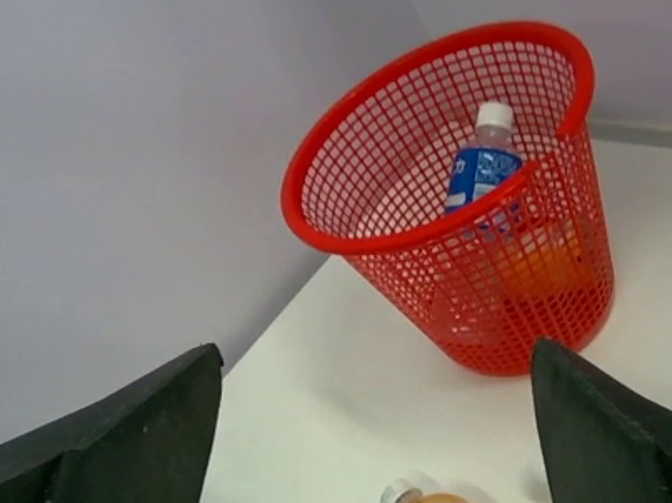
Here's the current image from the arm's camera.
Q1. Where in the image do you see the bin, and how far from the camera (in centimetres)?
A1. (512, 303), 46.8 centimeters

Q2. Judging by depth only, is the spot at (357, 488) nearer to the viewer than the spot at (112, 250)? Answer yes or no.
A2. yes

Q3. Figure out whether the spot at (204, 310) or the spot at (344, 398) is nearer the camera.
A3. spot at (344, 398)

